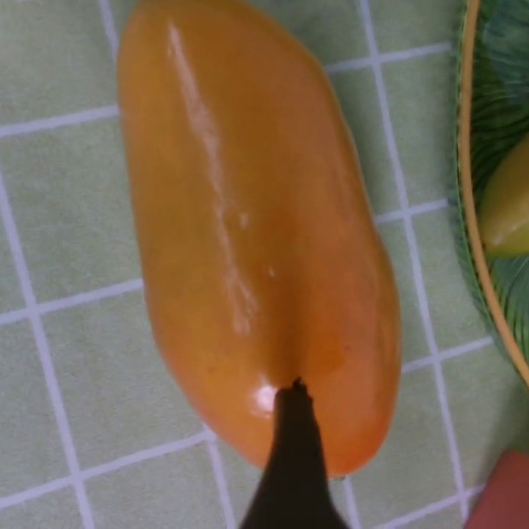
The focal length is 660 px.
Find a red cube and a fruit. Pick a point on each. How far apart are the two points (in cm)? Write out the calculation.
Red cube: pixel (515, 492), depth ≈ 21.2 cm
Fruit: pixel (256, 242), depth ≈ 13.7 cm
Gap in the image plane ≈ 11.7 cm
Depth gap = 21.2 - 13.7 = 7.5 cm
Distance = sqrt(gap in the image plane^2 + depth gap^2) = sqrt(11.7^2 + 7.5^2) = 13.9 cm
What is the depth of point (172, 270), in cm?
14.6
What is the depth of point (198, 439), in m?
0.195
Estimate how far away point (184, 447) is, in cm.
19.4
